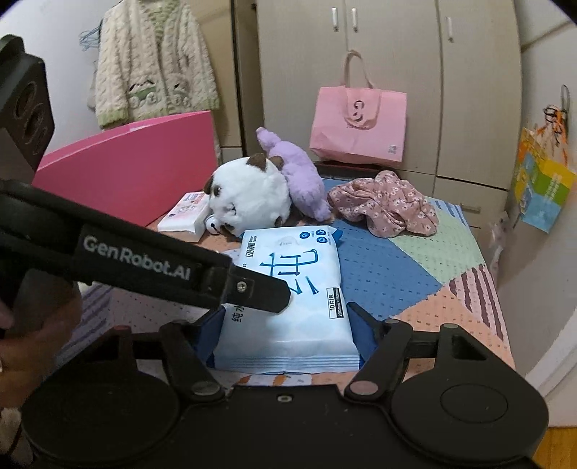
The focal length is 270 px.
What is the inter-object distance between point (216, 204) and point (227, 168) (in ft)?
0.108

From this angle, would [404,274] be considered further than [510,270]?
No

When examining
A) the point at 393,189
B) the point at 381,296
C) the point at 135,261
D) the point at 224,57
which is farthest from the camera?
the point at 224,57

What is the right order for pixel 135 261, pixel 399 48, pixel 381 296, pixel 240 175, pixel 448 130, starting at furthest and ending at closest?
pixel 448 130 > pixel 399 48 > pixel 240 175 > pixel 381 296 > pixel 135 261

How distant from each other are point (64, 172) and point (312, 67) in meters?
0.961

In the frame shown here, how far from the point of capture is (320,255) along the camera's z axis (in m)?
0.170

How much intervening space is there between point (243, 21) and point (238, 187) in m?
1.267

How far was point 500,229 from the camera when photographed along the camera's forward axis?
2.630 ft

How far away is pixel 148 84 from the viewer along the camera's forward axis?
0.801 meters

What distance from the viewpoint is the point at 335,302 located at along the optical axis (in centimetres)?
13.9

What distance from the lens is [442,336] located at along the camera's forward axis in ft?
0.255

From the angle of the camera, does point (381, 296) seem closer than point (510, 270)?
Yes

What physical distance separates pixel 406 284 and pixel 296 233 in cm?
9.1

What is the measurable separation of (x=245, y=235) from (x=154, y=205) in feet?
0.511

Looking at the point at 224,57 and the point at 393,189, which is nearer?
the point at 393,189

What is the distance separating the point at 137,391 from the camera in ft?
0.164

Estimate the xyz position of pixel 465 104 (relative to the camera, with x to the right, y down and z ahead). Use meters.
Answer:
(0.657, -0.530, 0.706)

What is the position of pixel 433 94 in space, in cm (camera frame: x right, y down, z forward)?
(53.7, -55.9, 73.7)

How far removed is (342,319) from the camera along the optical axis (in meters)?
0.130

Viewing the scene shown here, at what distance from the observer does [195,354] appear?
0.073 metres

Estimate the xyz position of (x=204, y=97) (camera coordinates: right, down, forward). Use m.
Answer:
(-0.349, -0.667, 1.004)

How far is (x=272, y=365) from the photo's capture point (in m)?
0.121

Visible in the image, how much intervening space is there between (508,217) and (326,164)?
0.778 meters
